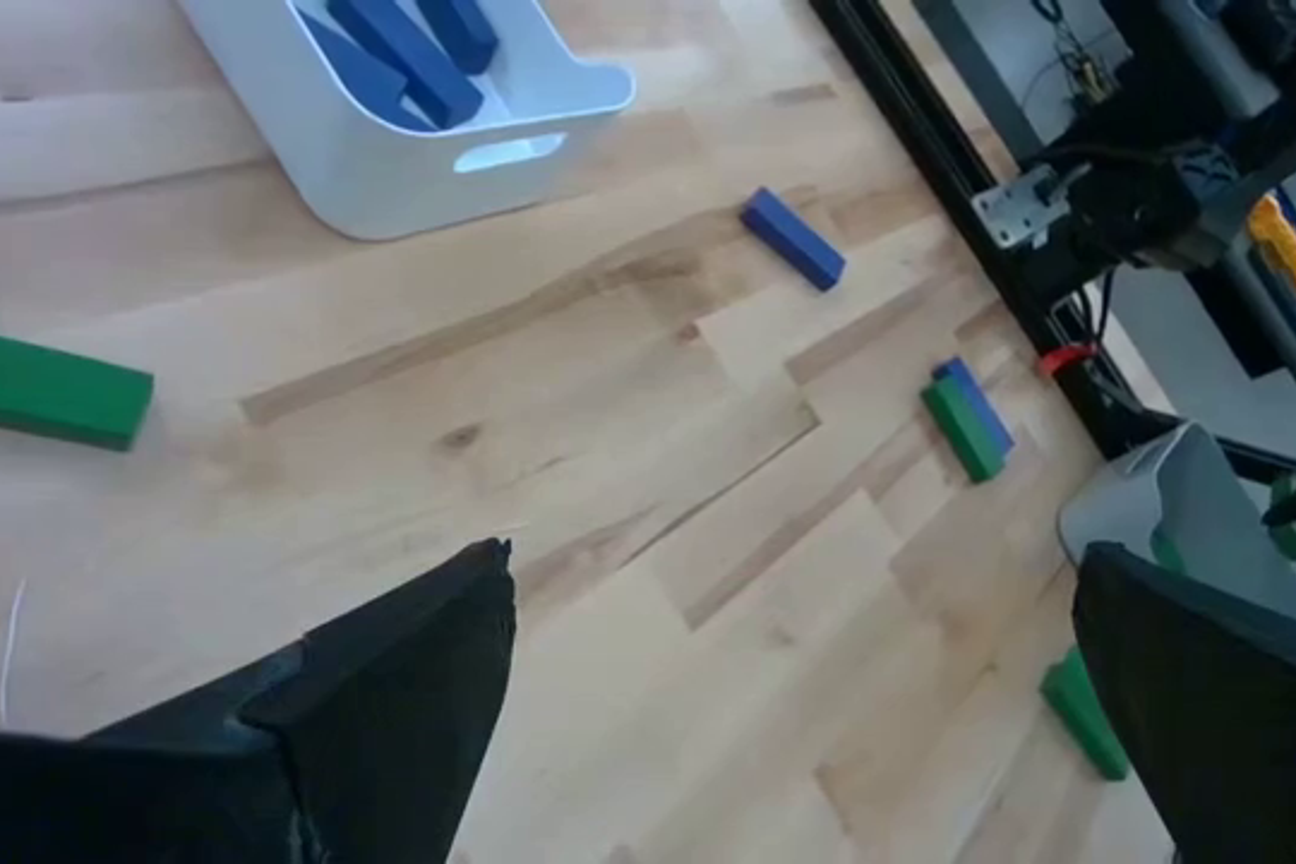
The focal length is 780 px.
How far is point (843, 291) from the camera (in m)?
0.522
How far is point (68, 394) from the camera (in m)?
0.241
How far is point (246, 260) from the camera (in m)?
0.302
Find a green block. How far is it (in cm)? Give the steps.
Position in the image: (42, 392)
Edges: (36, 433), (55, 351)
Apparent size = sqrt((55 - 36)^2 + (433 - 351)^2) = 84 px
Real size: about 2.6 cm
Depth = focal length * real size / apparent size = 780 * 2.6 / 84 = 24.1 cm
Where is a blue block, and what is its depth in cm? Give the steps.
Position in the image: (766, 217)
Edges: (749, 201), (838, 277)
Apparent size = sqrt((838 - 749)^2 + (277 - 201)^2) = 117 px
Real size: about 7.5 cm
Depth = focal length * real size / apparent size = 780 * 7.5 / 117 = 50.0 cm
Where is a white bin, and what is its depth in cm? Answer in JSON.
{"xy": [390, 181], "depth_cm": 29.8}
